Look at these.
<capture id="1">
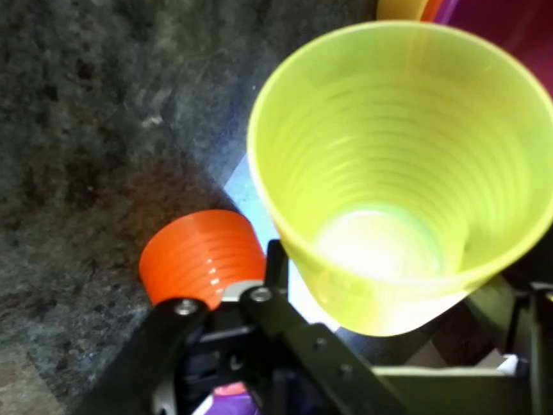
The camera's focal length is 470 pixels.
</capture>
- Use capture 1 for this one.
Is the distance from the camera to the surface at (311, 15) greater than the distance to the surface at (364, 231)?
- yes
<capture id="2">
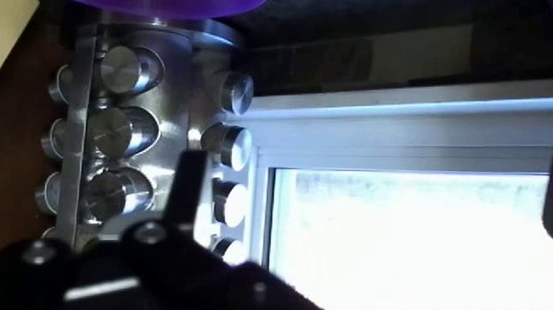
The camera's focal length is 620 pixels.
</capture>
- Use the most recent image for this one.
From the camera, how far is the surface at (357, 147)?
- 0.702 meters
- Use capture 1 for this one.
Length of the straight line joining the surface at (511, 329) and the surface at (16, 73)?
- 0.199 meters
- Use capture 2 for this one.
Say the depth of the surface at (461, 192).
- 0.677 meters
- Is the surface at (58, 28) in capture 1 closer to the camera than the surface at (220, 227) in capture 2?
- yes
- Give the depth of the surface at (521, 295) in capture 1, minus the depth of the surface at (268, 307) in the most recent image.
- 0.035 meters
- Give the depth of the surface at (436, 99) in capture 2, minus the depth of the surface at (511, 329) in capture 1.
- 0.453 meters
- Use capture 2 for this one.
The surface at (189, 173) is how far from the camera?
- 0.140 meters
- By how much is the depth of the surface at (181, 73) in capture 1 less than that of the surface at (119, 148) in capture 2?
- 0.343 meters
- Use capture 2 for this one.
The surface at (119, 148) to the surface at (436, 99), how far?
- 0.294 meters
